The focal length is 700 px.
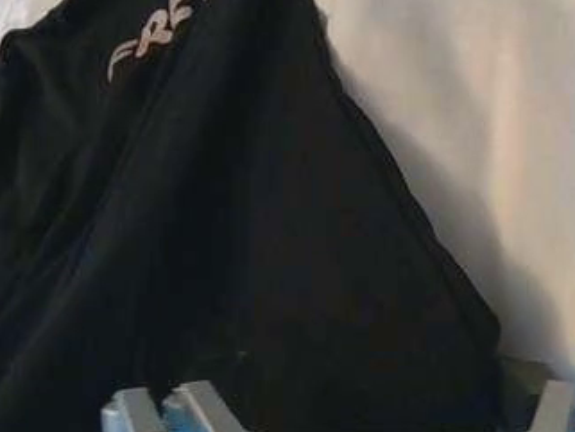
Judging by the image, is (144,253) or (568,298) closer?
(568,298)

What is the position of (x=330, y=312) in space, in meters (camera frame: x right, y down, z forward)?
(0.015, 0.034, 0.244)

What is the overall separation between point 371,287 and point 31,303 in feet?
0.753

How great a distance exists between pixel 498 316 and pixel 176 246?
0.159 meters

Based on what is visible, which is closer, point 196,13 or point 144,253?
point 144,253

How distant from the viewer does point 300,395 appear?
237 mm

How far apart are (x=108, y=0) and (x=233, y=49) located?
1.004 feet

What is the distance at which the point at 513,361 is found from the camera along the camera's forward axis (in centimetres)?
19.6

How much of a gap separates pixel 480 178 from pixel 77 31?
1.629 ft

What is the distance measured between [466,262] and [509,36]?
9.4cm

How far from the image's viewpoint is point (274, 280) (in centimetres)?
27.4

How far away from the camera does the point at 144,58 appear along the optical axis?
0.488 meters

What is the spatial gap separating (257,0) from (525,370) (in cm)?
26.8

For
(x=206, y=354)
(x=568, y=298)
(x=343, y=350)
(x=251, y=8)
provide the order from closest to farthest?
(x=568, y=298) → (x=343, y=350) → (x=206, y=354) → (x=251, y=8)

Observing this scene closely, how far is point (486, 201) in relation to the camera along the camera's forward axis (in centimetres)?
23.5

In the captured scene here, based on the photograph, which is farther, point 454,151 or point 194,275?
point 194,275

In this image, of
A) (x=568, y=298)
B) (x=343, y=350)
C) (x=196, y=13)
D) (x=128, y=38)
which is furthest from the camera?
(x=128, y=38)

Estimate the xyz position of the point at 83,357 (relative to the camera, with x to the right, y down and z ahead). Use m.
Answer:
(-0.083, 0.058, 0.294)

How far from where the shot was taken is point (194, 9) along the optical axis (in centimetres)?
48.0

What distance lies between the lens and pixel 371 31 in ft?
1.061

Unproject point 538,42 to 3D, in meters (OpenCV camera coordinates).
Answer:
(0.092, -0.064, 0.251)

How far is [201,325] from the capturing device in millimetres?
292

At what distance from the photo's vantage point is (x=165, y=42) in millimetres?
488
